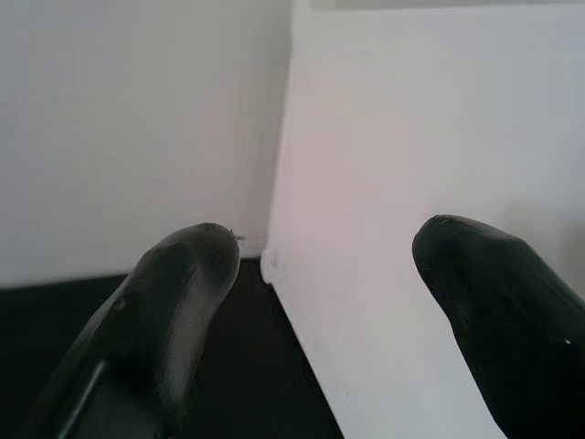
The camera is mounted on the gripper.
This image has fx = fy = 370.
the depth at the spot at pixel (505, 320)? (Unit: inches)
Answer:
2.6 in from the camera.
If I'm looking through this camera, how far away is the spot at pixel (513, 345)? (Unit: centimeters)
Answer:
6.5 cm.
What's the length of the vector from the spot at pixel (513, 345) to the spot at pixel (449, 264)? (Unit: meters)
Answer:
About 0.023 m apart.
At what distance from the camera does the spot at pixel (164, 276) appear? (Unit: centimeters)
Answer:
About 6.9 cm.
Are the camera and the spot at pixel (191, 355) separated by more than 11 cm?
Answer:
no
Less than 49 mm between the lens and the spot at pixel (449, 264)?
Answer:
no
